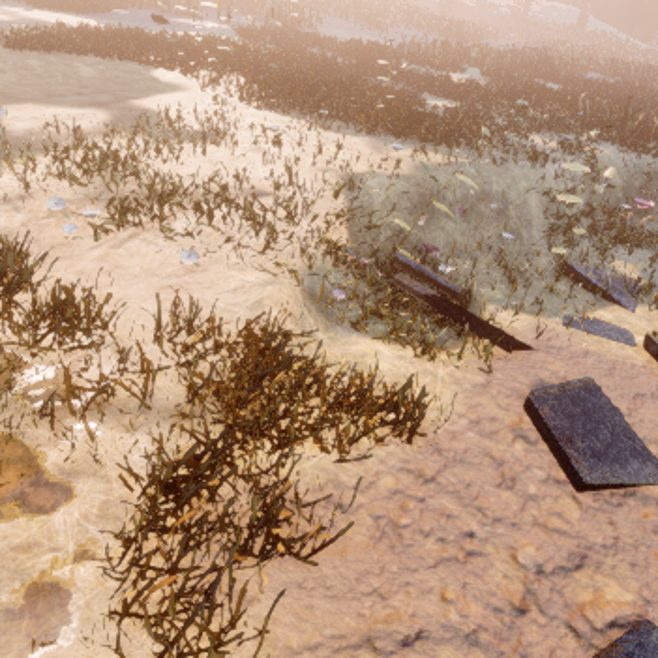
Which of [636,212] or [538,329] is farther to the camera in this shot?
[636,212]

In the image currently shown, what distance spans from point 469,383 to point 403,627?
124 inches

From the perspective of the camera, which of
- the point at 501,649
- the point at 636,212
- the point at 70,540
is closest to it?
the point at 501,649

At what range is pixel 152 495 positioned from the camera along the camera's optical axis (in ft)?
14.8

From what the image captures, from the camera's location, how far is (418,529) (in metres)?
4.85

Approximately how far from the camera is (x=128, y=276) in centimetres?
763

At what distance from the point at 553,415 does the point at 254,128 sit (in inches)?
331

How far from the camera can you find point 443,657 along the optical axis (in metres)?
3.77

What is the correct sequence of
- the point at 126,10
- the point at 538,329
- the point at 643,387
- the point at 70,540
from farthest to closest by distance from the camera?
the point at 126,10 > the point at 538,329 > the point at 643,387 > the point at 70,540

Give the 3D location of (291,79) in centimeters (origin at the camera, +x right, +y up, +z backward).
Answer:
(-89, 635, -1515)

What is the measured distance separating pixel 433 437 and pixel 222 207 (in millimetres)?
4657

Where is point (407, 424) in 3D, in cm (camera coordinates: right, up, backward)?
(81, -93, -594)

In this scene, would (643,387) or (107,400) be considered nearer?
(107,400)

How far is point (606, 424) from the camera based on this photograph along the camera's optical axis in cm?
608

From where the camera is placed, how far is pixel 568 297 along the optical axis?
8.44m

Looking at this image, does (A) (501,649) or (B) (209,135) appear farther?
(B) (209,135)

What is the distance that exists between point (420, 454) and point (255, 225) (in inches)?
149

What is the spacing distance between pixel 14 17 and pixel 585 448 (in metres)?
20.8

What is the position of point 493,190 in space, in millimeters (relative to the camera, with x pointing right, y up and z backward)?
(2974, 2496, -10280)

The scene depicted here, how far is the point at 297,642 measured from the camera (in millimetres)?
3831

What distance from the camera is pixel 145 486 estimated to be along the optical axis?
4.44 m

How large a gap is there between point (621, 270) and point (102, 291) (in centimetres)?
810

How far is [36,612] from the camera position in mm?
3866
